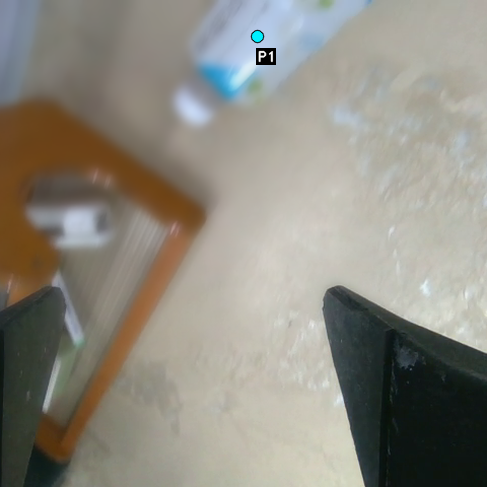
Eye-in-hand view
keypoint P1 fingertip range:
16.4 cm
